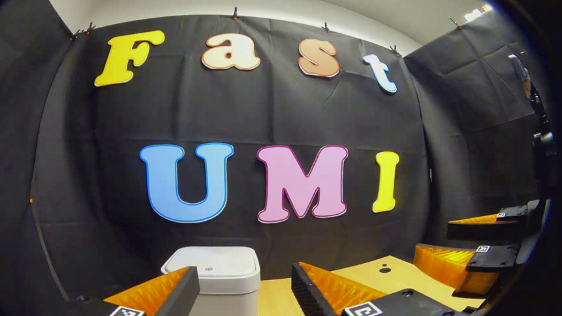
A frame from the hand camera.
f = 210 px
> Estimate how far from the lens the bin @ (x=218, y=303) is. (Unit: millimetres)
300
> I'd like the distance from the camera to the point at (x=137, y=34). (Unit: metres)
0.593
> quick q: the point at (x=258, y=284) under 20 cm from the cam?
Nope
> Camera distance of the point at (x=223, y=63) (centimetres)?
70.9
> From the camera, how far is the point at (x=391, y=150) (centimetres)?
87.4
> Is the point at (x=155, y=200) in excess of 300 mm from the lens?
Yep
